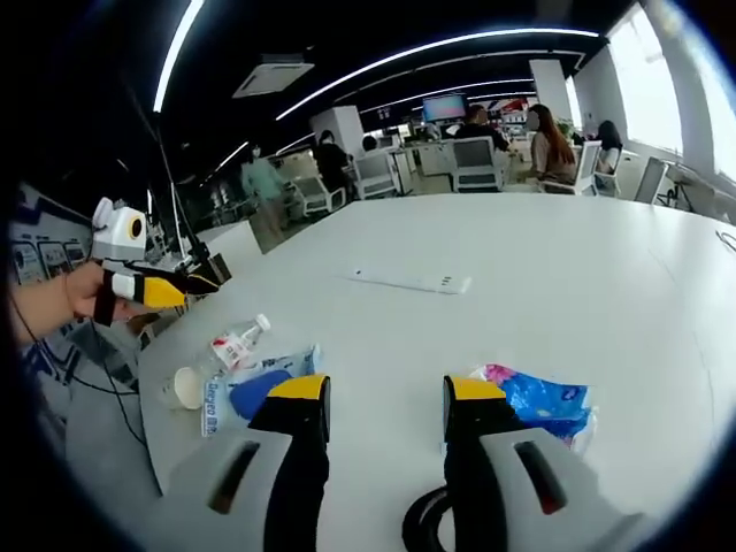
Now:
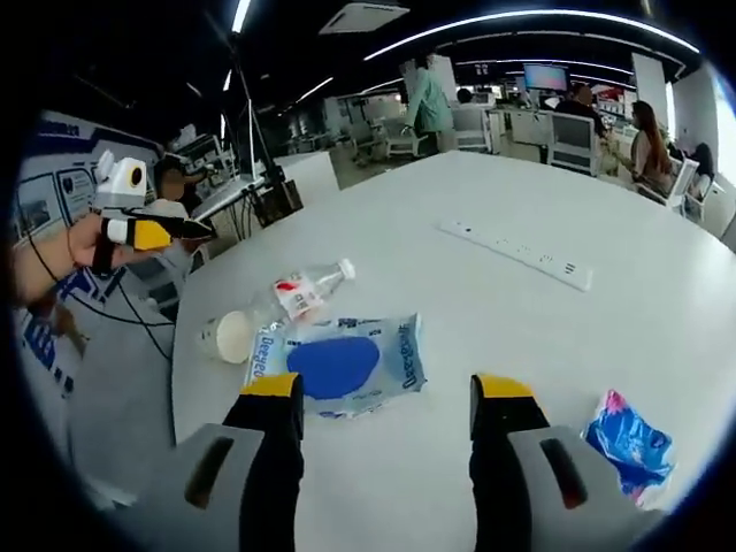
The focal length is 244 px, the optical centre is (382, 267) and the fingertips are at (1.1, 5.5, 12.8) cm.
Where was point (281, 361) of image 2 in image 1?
[225, 399]
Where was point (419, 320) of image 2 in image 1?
[317, 348]
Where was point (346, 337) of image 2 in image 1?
[269, 373]
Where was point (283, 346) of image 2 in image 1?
[225, 389]
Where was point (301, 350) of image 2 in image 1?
[239, 389]
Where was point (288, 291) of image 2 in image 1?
[221, 346]
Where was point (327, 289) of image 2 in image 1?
[250, 341]
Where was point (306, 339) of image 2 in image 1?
[241, 380]
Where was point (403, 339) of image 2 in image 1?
[306, 365]
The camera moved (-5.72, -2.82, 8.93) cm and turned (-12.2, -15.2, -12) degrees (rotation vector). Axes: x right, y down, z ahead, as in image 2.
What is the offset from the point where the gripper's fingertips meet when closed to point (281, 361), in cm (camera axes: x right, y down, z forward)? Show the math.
In image 1: (225, 399)
Lens distortion: too large to triangulate
Depth: about 26.7 cm
Right of the camera: about -12.6 cm
Down from the camera: about 11.8 cm
From the fingertips = (right, down, depth) - fingertips = (-12.6, 11.8, 26.7) - (1.1, 5.5, 12.8) = (-13.7, 6.3, 13.9) cm
Between the fingers? no
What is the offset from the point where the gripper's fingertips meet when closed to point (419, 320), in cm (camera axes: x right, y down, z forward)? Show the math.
In image 1: (317, 348)
Lens distortion: too large to triangulate
Depth: about 27.1 cm
Right of the camera: about 4.2 cm
Down from the camera: about 6.1 cm
From the fingertips = (right, down, depth) - fingertips = (4.2, 6.1, 27.1) - (1.1, 5.5, 12.8) = (3.1, 0.6, 14.3) cm
Between the fingers? no
